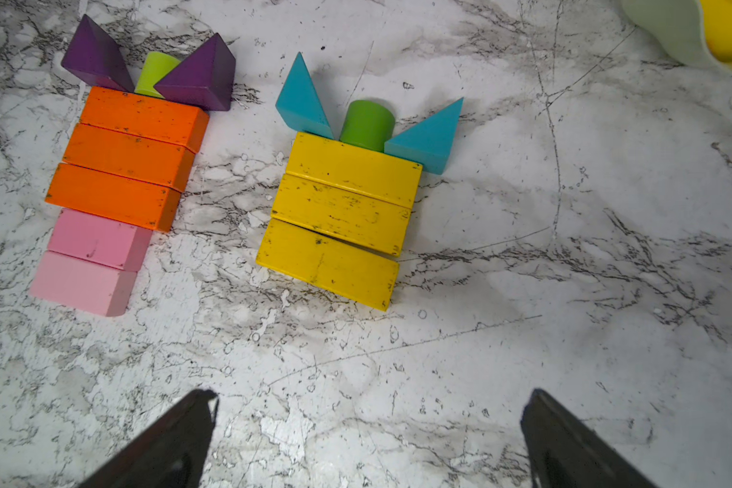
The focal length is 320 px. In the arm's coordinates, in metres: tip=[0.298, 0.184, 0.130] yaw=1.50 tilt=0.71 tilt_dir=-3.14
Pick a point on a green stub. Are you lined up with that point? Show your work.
Green stub: pixel (369, 120)
Where the gripper would land if it went straight down: (383, 360)
Gap right in the image ≈ -0.009 m
Gap up in the image ≈ 0.149 m
Image right, in the arm's axes = (cos(yaw), sin(yaw)) = (cos(1.50), sin(1.50)) = (0.071, 0.997)
Image up, in the arm's axes = (-sin(yaw), cos(yaw)) = (-0.997, 0.071)
Move = gap right × image right + gap up × image up = -0.009 × (0.071, 0.997) + 0.149 × (-0.997, 0.071) = (-0.149, 0.002) m
New position = tip + move = (0.298, 0.184) + (-0.149, 0.002) = (0.149, 0.186) m
Distance to move = √((-0.149)² + 0.002²) = 0.149 m
Lined up (within 0.02 m)? 0.149 ≥ 0.02, so no
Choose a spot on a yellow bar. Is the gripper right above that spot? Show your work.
Yellow bar: pixel (308, 256)
Where the gripper would land if it went straight down: (383, 360)
Gap right in the image ≈ -0.047 m
Gap up in the image ≈ 0.061 m
Image right, in the arm's axes = (cos(yaw), sin(yaw)) = (cos(1.50), sin(1.50)) = (0.071, 0.997)
Image up, in the arm's axes = (-sin(yaw), cos(yaw)) = (-0.997, 0.071)
Move = gap right × image right + gap up × image up = -0.047 × (0.071, 0.997) + 0.061 × (-0.997, 0.071) = (-0.064, -0.043) m
New position = tip + move = (0.298, 0.184) + (-0.064, -0.043) = (0.234, 0.141) m
Distance to move = √((-0.064)² + (-0.043)²) = 0.077 m
Lined up (within 0.02 m)? 0.077 ≥ 0.02, so no
